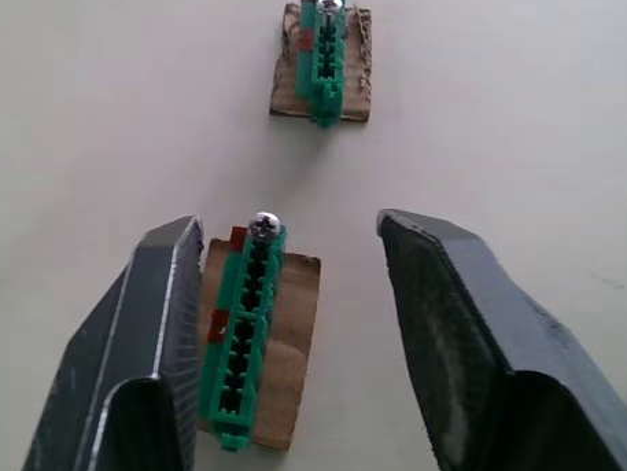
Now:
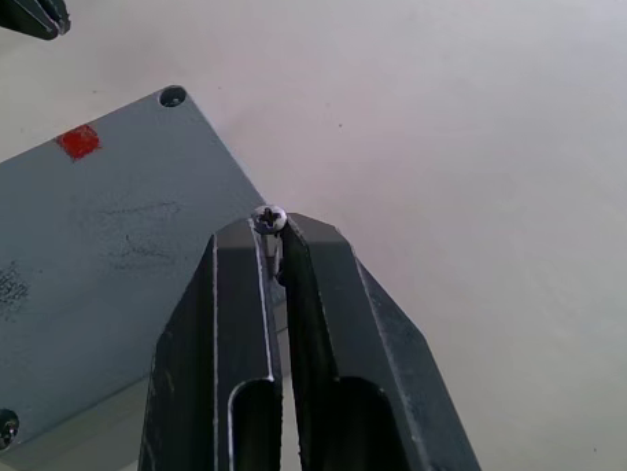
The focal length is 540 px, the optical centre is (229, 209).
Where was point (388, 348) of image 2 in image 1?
on the gripper
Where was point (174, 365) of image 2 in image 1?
on the gripper
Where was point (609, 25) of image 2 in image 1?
out of view
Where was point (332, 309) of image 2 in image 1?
on the gripper
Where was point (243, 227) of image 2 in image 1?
on the gripper
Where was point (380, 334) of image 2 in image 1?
on the gripper
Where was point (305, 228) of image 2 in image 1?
on the gripper
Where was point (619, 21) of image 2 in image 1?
out of view
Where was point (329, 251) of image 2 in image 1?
on the gripper
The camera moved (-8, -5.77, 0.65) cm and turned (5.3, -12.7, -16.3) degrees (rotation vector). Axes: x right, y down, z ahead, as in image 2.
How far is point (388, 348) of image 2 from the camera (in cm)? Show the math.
In image 1: it moves with the camera, so can't triangulate
Estimated depth: about 6.5 cm
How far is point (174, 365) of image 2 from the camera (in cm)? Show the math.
In image 1: it moves with the camera, so can't triangulate
Estimated depth: about 6.5 cm
